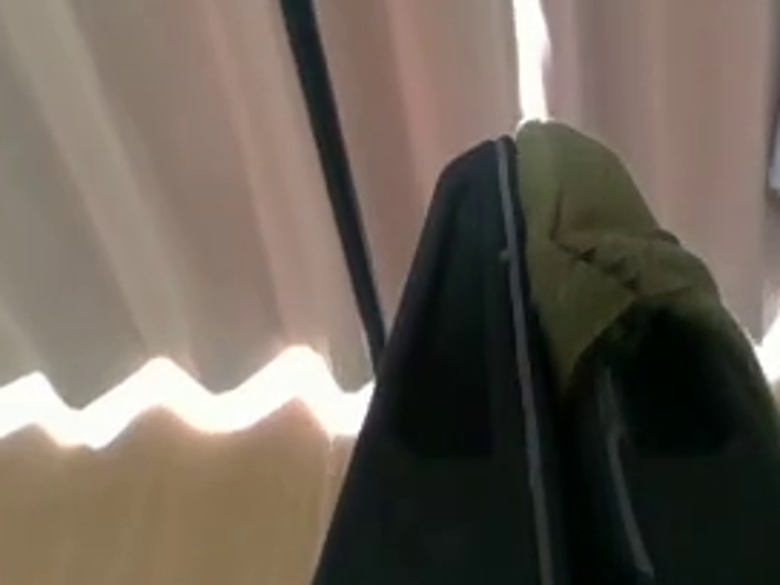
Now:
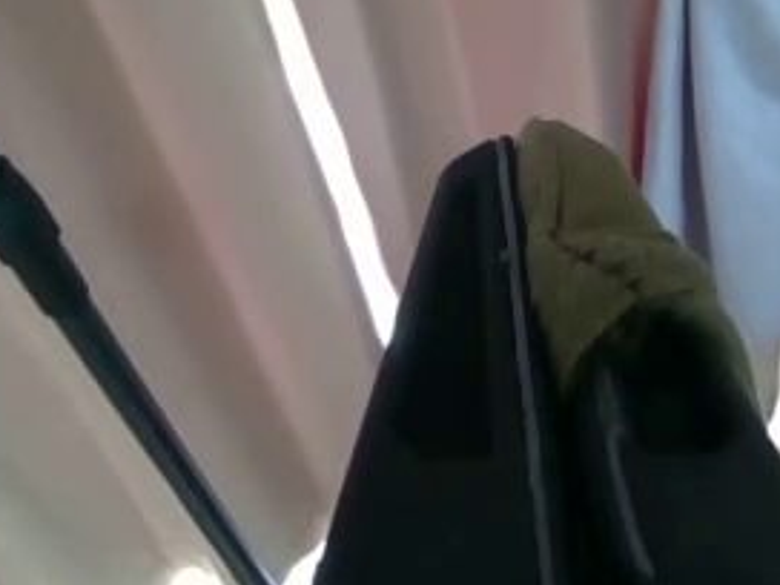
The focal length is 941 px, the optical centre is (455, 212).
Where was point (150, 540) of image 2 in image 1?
[270, 298]
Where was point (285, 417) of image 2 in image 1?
[413, 153]
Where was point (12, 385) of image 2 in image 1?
[182, 58]
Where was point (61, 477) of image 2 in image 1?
[203, 180]
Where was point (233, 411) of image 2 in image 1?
[367, 131]
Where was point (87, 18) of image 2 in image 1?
out of view
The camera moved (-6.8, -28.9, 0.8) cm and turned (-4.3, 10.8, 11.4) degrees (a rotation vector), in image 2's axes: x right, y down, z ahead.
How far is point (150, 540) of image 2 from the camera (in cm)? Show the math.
In image 1: (270, 298)
Lens distortion: small
With the camera's turn undone = (270, 298) rotated by (4.3, -10.8, -11.4) degrees = (94, 285)
Shift in y = 285 - 540 = -255 px
Pixels from centre = 285 - 212 = 73 px
Depth = (focal length * move down - pixels from centre * move ahead) / shift = (941 * (-28.9) - 73 * 0.8) / (-255) = (-27194.9 - 58.4) / (-255) = -27253.3 / (-255) = 106.9 cm
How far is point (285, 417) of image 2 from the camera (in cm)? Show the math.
In image 1: (413, 153)
Lens distortion: small
With the camera's turn undone = (413, 153) rotated by (4.3, -10.8, -11.4) degrees = (213, 107)
Shift in y = 107 - 417 = -310 px
Pixels from centre = 107 - 212 = -105 px
Depth = (focal length * move down - pixels from centre * move ahead) / shift = (941 * (-28.9) - (-105) * 0.8) / (-310) = (-27194.9 - (-84)) / (-310) = -27110.9 / (-310) = 87.5 cm
